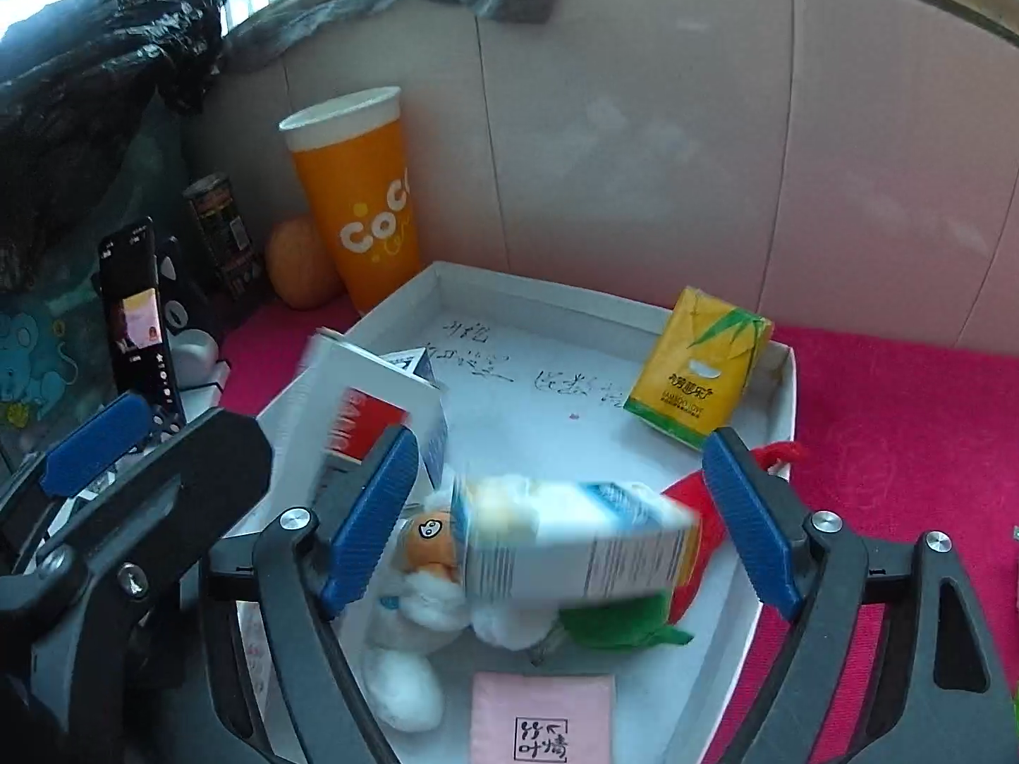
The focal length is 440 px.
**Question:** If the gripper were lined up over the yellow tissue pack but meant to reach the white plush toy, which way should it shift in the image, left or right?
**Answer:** left

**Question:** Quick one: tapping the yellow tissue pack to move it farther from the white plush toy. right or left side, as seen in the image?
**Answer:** left

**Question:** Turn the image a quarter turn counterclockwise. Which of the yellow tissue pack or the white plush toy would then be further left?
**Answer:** the yellow tissue pack

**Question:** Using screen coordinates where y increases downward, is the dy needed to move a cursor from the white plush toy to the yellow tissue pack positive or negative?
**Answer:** negative

